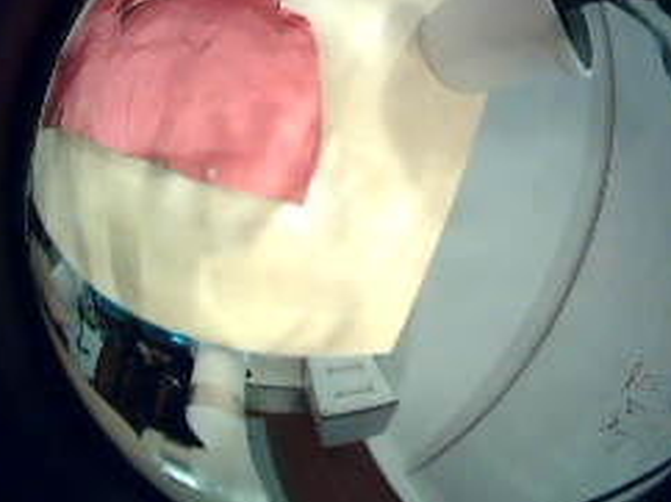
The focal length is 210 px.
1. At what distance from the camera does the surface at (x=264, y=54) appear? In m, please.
about 0.173 metres
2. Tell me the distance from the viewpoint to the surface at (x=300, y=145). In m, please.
about 0.235 metres
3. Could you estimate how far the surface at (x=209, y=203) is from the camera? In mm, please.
about 260 millimetres
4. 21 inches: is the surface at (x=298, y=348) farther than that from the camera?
no
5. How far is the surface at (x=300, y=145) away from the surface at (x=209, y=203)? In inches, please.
about 5.6 inches
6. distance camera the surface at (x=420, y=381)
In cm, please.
about 91.7 centimetres
